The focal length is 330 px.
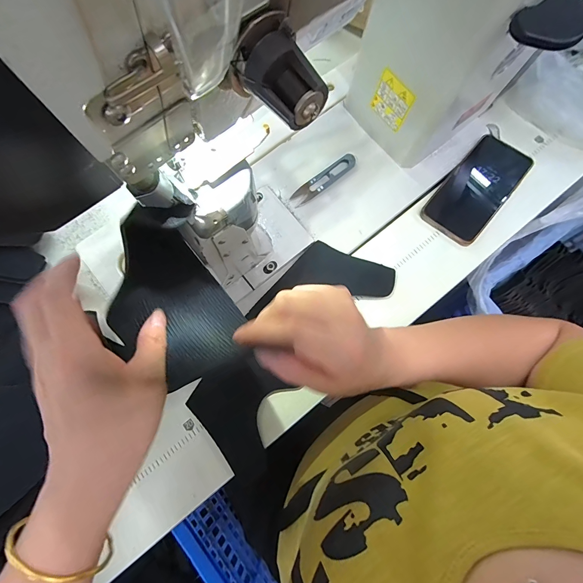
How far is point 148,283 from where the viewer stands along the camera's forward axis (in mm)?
271

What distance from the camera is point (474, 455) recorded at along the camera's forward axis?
0.207 meters

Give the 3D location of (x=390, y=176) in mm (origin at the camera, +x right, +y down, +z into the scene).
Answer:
(133, -156, 440)

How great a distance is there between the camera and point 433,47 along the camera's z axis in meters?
0.309

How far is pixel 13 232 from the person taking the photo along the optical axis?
17.10 inches

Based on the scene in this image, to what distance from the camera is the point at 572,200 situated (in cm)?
54.2

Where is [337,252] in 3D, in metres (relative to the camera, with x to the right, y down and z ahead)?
(0.059, -0.050, 0.415)

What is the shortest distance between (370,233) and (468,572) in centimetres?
34.3

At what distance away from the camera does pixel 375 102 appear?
0.401 m

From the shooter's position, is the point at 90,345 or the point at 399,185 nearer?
the point at 90,345

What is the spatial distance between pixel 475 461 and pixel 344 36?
0.612 metres

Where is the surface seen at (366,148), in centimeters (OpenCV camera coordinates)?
(10.2, -19.5, 44.6)

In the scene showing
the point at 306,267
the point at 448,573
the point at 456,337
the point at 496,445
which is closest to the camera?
the point at 448,573

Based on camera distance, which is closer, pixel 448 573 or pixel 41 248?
pixel 448 573

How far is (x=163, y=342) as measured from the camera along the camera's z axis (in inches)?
9.39

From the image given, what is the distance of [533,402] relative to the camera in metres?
0.228

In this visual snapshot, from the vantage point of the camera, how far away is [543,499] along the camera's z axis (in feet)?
0.577

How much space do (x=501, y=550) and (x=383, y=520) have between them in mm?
62

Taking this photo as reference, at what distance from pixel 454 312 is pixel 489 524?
1.716ft

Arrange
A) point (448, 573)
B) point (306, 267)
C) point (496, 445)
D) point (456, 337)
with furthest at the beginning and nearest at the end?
point (306, 267), point (456, 337), point (496, 445), point (448, 573)

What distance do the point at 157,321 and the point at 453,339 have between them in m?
0.269

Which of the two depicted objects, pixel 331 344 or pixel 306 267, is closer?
pixel 331 344

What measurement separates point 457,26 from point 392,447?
35.2 cm
